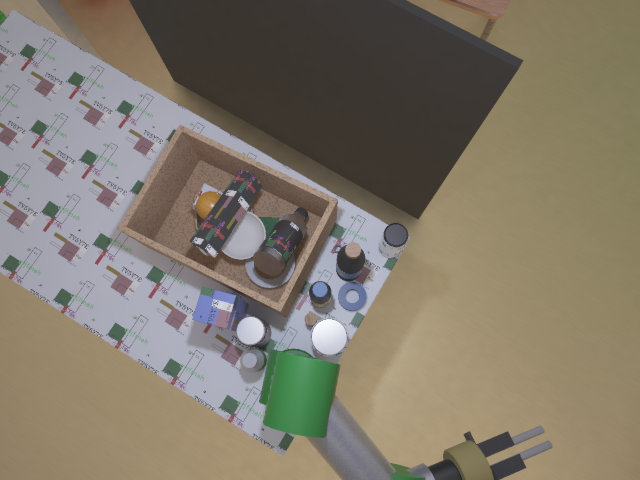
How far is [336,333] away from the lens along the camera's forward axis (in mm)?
1128

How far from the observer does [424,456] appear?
2.002 m

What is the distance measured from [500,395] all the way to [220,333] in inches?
50.71

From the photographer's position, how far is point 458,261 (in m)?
2.158

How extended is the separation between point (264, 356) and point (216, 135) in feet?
1.824

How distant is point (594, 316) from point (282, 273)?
1463 millimetres

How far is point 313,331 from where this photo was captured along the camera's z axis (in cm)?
113.0

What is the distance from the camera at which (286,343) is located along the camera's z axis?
1.219m

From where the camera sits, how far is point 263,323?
3.687ft

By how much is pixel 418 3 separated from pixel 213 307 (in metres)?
1.927

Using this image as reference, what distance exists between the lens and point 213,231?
3.521ft

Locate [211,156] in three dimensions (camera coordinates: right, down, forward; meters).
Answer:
(-0.249, -0.192, 1.230)

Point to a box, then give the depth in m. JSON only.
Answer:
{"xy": [226, 213], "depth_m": 1.091}

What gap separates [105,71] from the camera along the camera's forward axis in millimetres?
1371

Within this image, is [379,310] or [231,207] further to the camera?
[379,310]

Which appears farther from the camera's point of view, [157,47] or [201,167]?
[157,47]

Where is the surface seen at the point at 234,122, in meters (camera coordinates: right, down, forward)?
(-0.367, -0.505, 2.299)

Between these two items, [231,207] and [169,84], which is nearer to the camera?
[231,207]
